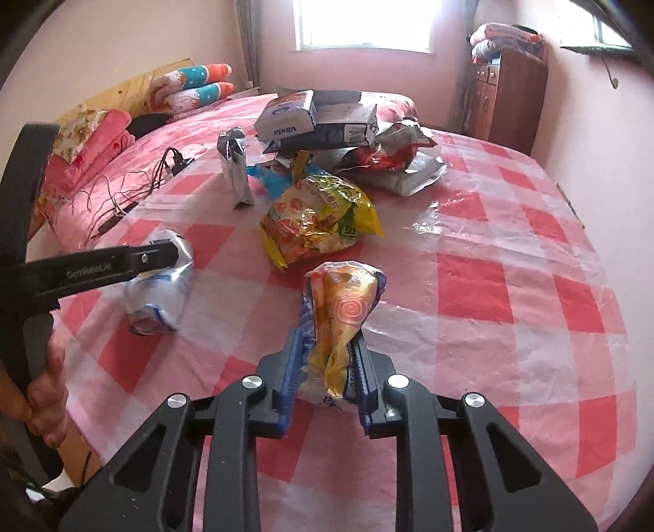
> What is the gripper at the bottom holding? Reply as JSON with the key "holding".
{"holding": "snack packet"}
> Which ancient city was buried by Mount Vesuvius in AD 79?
Pompeii
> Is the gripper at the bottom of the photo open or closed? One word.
Closed
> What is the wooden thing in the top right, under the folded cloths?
A brown wooden cabinet
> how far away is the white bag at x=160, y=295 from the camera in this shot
138 mm
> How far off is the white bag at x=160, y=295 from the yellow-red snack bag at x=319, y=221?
120 mm
